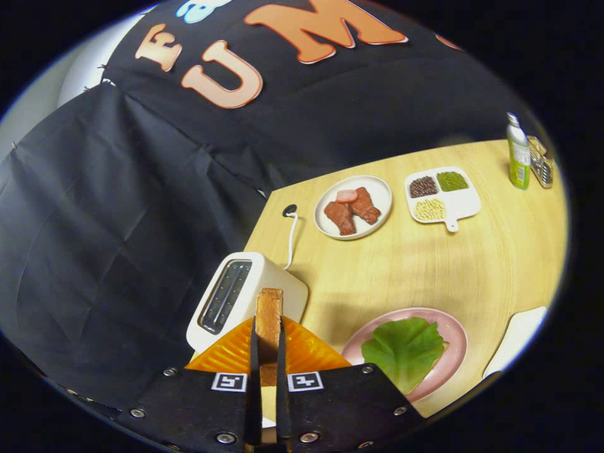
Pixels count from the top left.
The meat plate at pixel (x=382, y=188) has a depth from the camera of 0.471 meters.
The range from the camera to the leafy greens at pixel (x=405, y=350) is 0.206 meters.
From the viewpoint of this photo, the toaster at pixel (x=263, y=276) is 0.292 meters away.
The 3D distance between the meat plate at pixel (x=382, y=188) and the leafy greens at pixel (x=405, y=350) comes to 0.397 meters.
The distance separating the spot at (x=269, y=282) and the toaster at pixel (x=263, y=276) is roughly 0.016 meters.
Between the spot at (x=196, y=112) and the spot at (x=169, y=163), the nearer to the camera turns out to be the spot at (x=196, y=112).
